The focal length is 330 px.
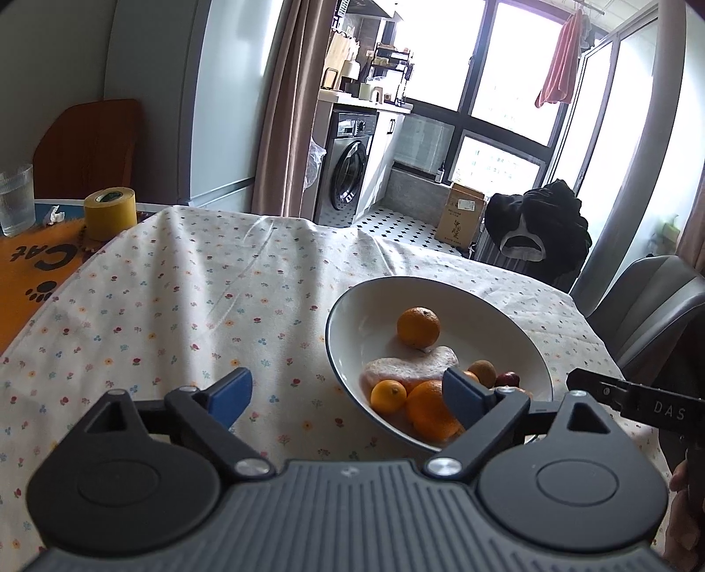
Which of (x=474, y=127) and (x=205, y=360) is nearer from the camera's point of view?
(x=205, y=360)

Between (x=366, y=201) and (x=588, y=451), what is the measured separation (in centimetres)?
242.0

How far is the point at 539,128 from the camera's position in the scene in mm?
2042

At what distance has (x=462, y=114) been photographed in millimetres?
2259

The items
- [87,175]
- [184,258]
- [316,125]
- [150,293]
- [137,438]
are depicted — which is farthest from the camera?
[316,125]

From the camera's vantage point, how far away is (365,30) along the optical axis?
6.800ft

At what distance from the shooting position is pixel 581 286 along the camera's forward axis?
1089 millimetres

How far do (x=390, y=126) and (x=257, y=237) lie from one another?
83.77 inches

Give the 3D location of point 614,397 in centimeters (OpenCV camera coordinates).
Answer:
(16.3, 6.4, 14.3)

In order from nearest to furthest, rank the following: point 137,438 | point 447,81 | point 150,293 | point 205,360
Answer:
point 137,438 < point 205,360 < point 150,293 < point 447,81

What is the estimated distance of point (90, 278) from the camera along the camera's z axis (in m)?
0.264

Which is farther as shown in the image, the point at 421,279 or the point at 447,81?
the point at 447,81

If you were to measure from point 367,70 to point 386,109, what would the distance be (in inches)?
29.65

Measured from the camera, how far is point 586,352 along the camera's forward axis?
356mm

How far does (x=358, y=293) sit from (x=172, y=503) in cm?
25.7

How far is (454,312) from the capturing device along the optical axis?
12.75 inches

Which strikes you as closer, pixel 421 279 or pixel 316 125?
pixel 421 279

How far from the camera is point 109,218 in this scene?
331 mm

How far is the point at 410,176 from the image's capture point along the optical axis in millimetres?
2587

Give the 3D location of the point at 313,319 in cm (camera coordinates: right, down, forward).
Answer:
(-3.2, 2.4, 30.0)

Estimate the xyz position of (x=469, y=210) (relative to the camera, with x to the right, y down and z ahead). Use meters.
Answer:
(0.888, -0.609, 2.215)

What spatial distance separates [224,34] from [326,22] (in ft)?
1.476

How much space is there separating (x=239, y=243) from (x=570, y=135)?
2.484 meters
